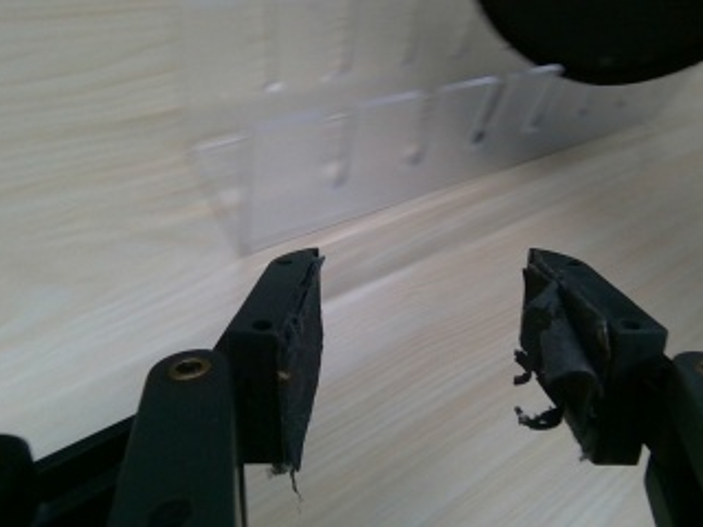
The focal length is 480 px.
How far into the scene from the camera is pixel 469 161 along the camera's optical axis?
9.09 inches

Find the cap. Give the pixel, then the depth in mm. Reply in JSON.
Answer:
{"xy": [609, 34], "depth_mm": 186}

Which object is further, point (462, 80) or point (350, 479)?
point (462, 80)

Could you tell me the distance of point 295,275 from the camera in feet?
0.31

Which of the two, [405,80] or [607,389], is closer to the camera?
[607,389]

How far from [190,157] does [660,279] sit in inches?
9.54

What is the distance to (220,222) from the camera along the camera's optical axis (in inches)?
8.17

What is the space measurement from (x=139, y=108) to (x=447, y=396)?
0.640 feet

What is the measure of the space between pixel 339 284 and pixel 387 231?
38 mm

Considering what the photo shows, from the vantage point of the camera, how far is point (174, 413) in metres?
0.06

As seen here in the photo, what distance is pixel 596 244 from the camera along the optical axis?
0.795 feet

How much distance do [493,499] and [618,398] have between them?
109 mm

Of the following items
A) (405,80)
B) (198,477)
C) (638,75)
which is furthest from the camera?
(405,80)

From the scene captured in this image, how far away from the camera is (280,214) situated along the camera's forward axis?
0.19 metres

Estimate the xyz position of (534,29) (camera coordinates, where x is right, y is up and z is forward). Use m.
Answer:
(0.081, 0.103, 0.203)

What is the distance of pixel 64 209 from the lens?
0.20 m

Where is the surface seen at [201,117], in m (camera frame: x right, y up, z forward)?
(-0.066, 0.065, 0.215)

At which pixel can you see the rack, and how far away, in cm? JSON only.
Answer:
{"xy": [359, 154], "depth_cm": 18.1}

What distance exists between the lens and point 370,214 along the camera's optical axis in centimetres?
22.5
